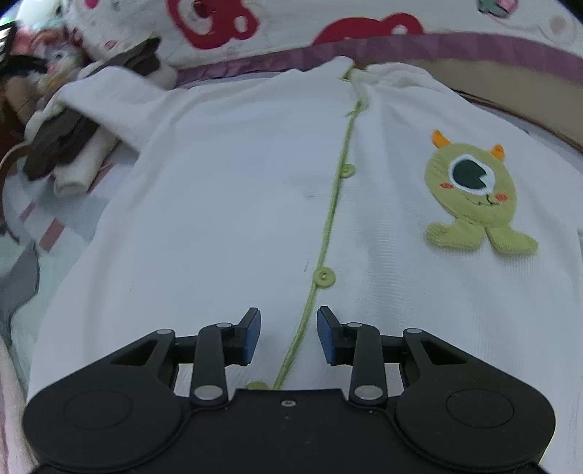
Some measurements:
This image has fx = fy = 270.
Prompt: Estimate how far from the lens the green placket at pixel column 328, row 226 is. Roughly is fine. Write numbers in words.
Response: two hundred seven millimetres

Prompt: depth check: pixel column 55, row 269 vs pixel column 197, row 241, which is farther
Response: pixel column 55, row 269

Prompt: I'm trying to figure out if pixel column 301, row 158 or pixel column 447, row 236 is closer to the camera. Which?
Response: pixel column 447, row 236

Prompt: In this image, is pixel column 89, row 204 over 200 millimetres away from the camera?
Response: yes

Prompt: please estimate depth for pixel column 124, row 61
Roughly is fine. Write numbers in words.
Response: three hundred seventy-one millimetres

